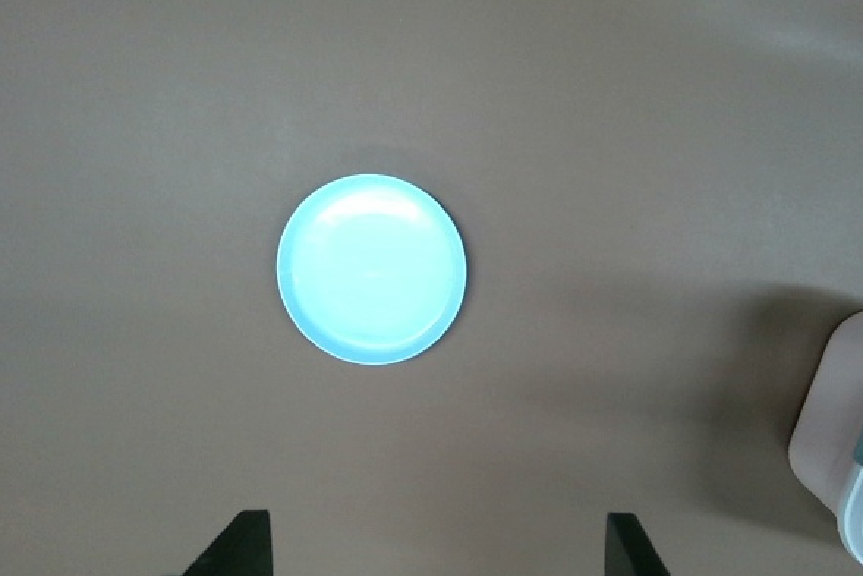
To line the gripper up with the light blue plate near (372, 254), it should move 9.0 cm left and 10.2 cm up.
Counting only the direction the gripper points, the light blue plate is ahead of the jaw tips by 40.8 cm.
